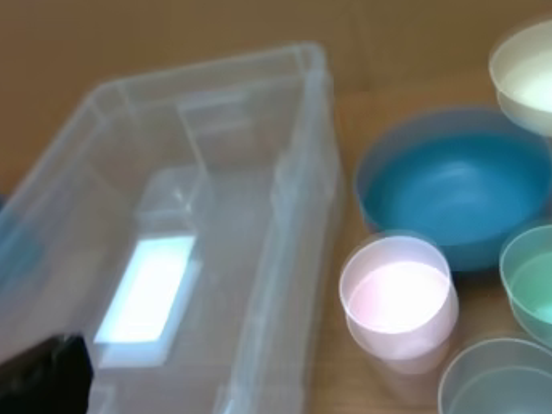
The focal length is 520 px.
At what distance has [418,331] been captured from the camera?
0.33m

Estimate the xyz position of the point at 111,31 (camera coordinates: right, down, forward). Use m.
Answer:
(-0.210, -0.227, 0.681)

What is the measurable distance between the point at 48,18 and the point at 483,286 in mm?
615

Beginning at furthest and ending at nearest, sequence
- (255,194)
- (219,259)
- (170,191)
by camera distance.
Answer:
(170,191) → (255,194) → (219,259)

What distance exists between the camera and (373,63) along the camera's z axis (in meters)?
0.64

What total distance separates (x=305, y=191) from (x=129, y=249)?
0.26 metres

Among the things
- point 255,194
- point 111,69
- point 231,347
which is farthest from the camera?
point 111,69

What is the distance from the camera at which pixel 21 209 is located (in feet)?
1.61

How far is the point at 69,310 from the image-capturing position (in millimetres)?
525

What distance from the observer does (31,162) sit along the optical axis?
0.83m

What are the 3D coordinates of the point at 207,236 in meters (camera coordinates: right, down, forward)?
(-0.071, 0.031, 0.569)

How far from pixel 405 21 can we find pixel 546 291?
37.2 cm

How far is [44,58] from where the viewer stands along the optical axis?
735 mm

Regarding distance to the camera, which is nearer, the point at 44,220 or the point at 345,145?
the point at 44,220

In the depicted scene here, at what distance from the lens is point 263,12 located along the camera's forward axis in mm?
621

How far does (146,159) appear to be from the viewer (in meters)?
0.65

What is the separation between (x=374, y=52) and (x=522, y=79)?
18.5cm

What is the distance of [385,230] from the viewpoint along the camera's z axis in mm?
459

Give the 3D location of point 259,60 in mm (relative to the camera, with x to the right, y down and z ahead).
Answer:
(-16, -152, 533)

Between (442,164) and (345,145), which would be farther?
(345,145)

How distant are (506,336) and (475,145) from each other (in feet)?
0.63

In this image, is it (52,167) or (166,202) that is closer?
(52,167)

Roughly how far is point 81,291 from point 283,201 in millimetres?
273
